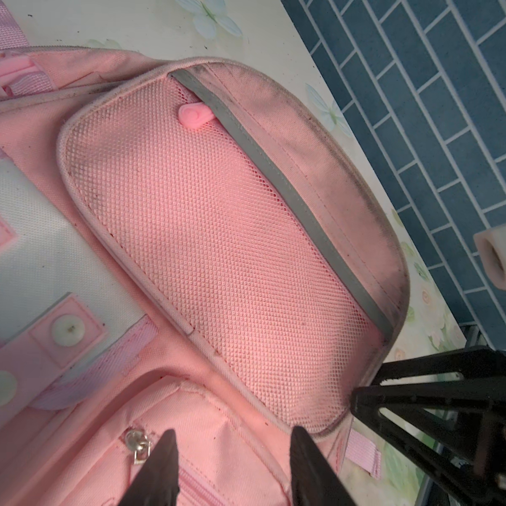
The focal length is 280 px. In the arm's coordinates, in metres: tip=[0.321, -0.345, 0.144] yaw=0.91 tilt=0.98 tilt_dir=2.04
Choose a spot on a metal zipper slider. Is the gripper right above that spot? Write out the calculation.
Metal zipper slider: pixel (137, 441)
Where the gripper would land: (168, 426)
Offset right in the image ≈ -0.014 m
Offset up in the image ≈ -0.005 m
Image right, in the arm's axes = (cos(yaw), sin(yaw)) = (cos(0.91), sin(0.91)) = (0.614, 0.790)
Image up, in the arm's axes = (-sin(yaw), cos(yaw)) = (-0.790, 0.614)
Move = offset right × image right + offset up × image up = -0.014 × (0.614, 0.790) + (-0.005) × (-0.790, 0.614) = (-0.005, -0.014) m
New position = tip + move = (0.321, -0.345) + (-0.005, -0.014) = (0.316, -0.359) m
Distance to move = √((-0.005)² + (-0.014)²) = 0.015 m
Lined up (within 0.02 m)? 0.015 < 0.02, so yes
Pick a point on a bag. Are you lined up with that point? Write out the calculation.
Bag: pixel (123, 264)
Where the gripper would land: (168, 426)
Offset right in the image ≈ -0.032 m
Offset up in the image ≈ 0.072 m
Image right, in the arm's axes = (cos(yaw), sin(yaw)) = (cos(0.91), sin(0.91)) = (0.614, 0.790)
Image up, in the arm's axes = (-sin(yaw), cos(yaw)) = (-0.790, 0.614)
Move = offset right × image right + offset up × image up = -0.032 × (0.614, 0.790) + 0.072 × (-0.790, 0.614) = (-0.077, 0.019) m
New position = tip + move = (0.321, -0.345) + (-0.077, 0.019) = (0.244, -0.326) m
Distance to move = √((-0.077)² + 0.019²) = 0.079 m
Lined up (within 0.02 m)? 0.079 ≥ 0.02, so no
